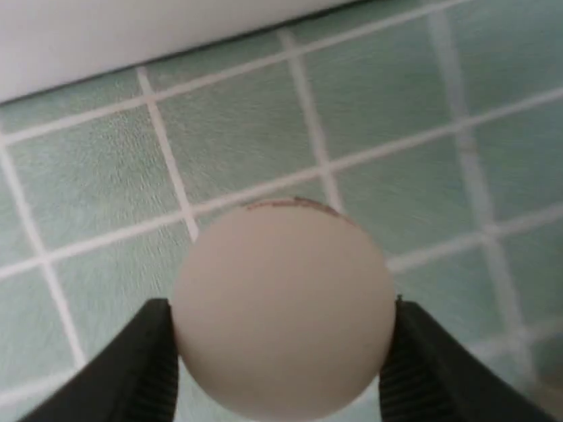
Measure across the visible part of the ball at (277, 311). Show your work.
True span ≈ 3.9 cm
Endpoints: (174, 325), (394, 297)
Apparent span = √((394 − 174)² + (325 − 297)²) = 222 px
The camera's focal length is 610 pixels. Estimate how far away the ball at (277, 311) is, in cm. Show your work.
Depth = focal length × true span ÷ apparent span = 610 × 3.9 ÷ 222 = 10.7 cm
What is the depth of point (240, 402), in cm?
10.1
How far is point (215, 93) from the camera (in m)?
0.198
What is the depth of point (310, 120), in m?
0.201
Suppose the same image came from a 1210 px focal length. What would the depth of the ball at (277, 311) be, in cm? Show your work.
Depth = focal length × true span ÷ apparent span = 1210 × 3.9 ÷ 222 = 21.3 cm
